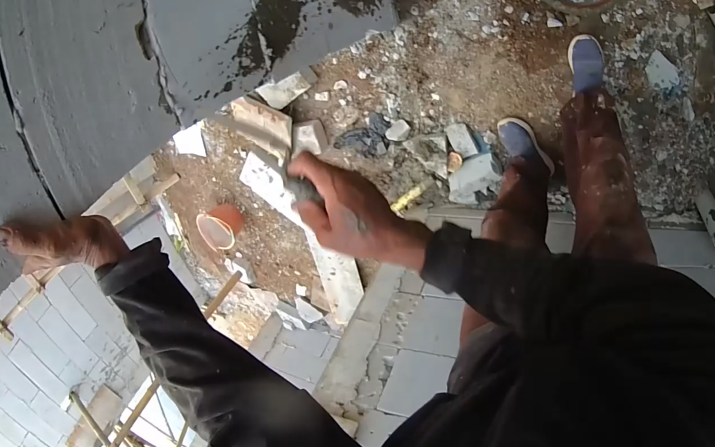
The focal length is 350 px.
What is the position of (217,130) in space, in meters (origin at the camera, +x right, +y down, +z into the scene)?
(-0.690, -0.431, 1.564)

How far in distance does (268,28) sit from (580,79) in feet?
2.60

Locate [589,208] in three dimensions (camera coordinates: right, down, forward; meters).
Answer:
(0.413, -0.019, 0.526)

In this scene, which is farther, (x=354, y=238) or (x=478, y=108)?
(x=478, y=108)

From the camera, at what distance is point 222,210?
1.81 m

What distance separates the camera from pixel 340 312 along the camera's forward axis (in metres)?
1.89

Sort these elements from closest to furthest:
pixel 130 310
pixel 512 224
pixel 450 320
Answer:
pixel 130 310 → pixel 512 224 → pixel 450 320

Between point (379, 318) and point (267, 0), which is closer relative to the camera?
point (267, 0)

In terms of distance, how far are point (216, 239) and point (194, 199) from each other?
37.1 centimetres

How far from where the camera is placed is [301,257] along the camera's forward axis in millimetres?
1899

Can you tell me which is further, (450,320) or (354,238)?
(450,320)

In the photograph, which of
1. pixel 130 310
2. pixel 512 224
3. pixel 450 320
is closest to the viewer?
pixel 130 310

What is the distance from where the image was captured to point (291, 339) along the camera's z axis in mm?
2350

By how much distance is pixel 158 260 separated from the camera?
1.135 ft

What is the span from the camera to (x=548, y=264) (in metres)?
0.33

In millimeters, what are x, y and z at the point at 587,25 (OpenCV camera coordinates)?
(645, -562, 718)

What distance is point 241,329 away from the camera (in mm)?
3037

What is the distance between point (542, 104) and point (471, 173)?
1.137ft

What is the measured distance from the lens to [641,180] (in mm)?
935

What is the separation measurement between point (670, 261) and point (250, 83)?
1.33m

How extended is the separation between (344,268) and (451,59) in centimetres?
113.5

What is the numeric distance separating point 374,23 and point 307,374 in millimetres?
1975

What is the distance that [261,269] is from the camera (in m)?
2.17
